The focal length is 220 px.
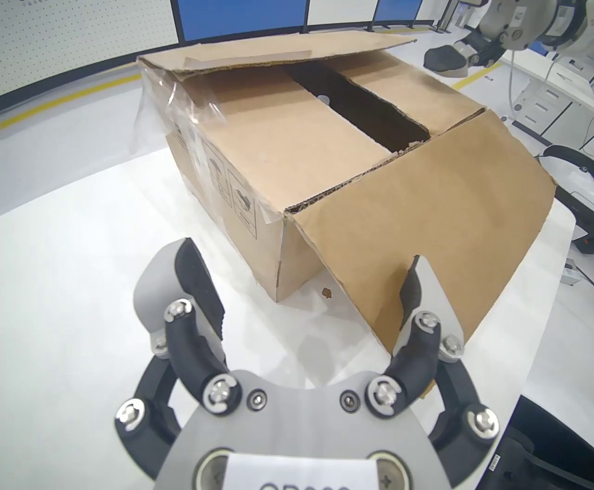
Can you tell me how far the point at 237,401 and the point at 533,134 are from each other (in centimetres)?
337.2

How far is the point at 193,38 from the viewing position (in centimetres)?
176.1

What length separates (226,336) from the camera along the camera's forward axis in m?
0.236

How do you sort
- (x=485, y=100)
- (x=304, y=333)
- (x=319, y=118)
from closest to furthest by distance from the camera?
1. (x=319, y=118)
2. (x=304, y=333)
3. (x=485, y=100)

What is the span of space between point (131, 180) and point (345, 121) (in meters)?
0.322

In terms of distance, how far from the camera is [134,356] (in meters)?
0.213

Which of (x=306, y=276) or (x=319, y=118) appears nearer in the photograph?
(x=319, y=118)

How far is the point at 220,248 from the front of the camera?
11.29 inches

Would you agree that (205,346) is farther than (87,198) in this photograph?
No

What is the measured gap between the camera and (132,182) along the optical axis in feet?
1.049

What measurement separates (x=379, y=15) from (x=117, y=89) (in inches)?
139.32

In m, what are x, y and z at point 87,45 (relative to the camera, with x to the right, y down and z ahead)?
(-1.469, -1.355, 1.318)

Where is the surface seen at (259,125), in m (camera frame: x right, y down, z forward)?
(-0.034, -0.094, 0.172)

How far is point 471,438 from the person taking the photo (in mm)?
60

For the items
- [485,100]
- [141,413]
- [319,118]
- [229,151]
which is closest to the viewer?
[141,413]

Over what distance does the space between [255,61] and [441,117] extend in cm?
18.8

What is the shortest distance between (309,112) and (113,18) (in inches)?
87.71

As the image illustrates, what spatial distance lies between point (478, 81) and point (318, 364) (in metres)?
3.916

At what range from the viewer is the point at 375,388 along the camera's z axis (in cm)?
6.0

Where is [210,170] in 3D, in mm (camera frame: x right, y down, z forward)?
(-79, -64, 188)

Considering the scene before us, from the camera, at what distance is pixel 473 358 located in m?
0.257

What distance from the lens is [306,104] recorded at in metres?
0.197

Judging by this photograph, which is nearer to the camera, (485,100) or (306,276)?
(306,276)
